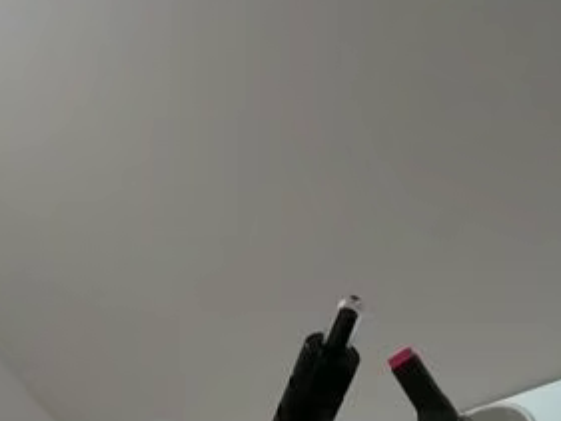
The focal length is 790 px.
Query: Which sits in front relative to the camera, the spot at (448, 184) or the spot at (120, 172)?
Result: The spot at (448, 184).
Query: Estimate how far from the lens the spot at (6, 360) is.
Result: About 94.4 cm.
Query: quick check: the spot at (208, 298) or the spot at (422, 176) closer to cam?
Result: The spot at (422, 176).
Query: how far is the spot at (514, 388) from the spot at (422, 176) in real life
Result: About 19.2 cm.
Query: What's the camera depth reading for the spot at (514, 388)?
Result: About 60.6 cm.
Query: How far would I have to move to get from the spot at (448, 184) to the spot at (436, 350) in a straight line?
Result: About 15.8 cm.
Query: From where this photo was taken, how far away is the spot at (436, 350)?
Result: About 62.6 cm.
